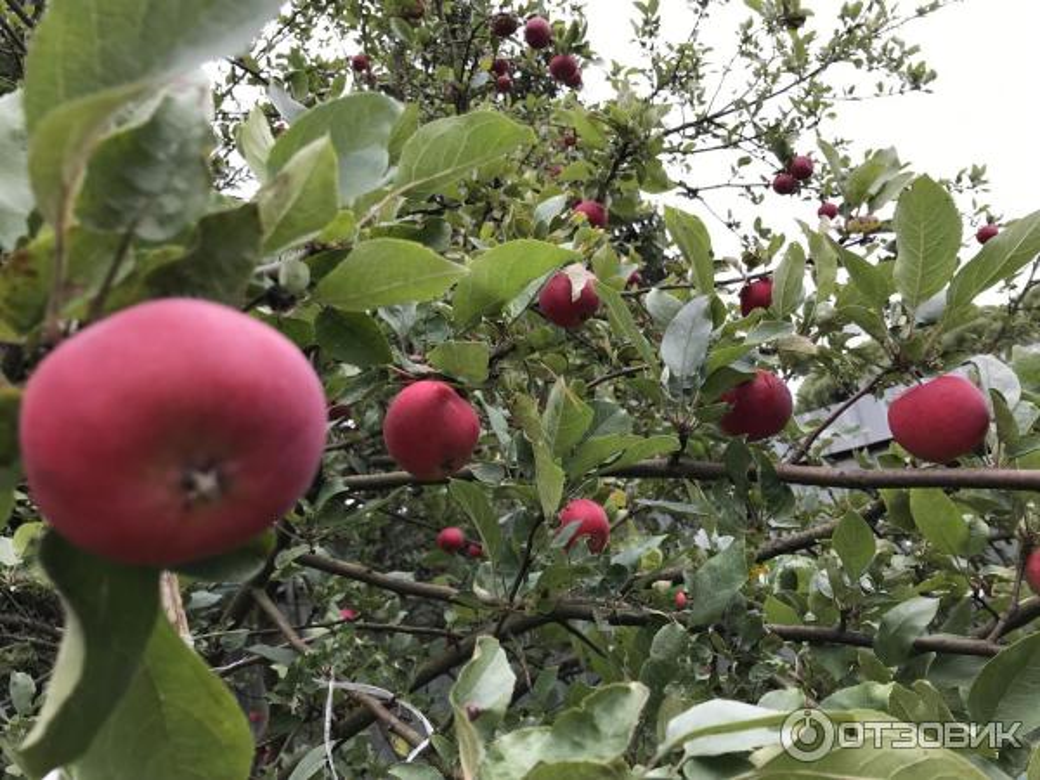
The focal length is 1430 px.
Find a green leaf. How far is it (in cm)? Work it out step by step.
Pixel: (153, 170)
Opposite edges: (106, 229), (208, 84)
Span in the image = sqrt((208 - 106)**2 + (229 - 84)**2) = 177 px
Physical span ~ 4.2 cm
Depth = focal length * physical span / span in the image = 1430 * 4.2 / 177 = 33.9 cm
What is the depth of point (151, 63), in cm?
33.3
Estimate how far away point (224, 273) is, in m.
0.337
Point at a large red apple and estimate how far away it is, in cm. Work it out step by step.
Pixel: (172, 430)
Opposite edges: (26, 461), (321, 399)
Span in the image = sqrt((321 - 26)**2 + (461 - 399)**2) = 301 px
Physical span ~ 6.1 cm
Depth = focal length * physical span / span in the image = 1430 * 6.1 / 301 = 29.0 cm
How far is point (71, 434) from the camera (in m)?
0.287
